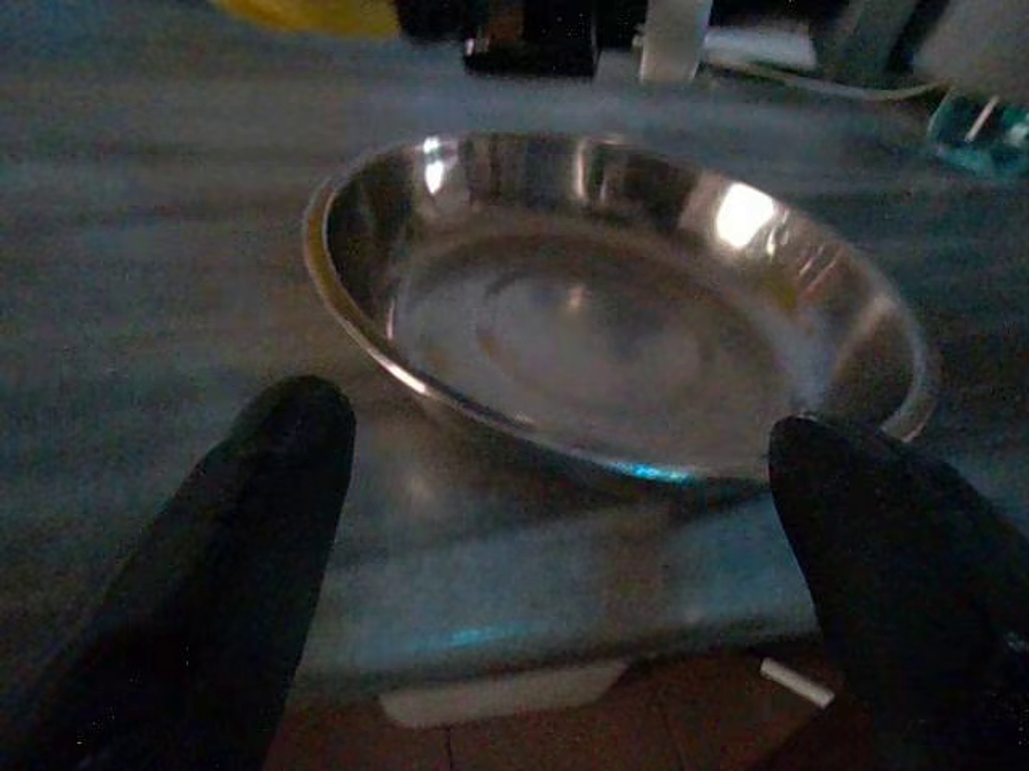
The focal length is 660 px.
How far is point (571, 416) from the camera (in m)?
0.15
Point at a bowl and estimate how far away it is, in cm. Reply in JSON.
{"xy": [616, 309], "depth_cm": 18.6}
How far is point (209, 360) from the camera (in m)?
0.14
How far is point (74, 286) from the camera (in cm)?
15.2
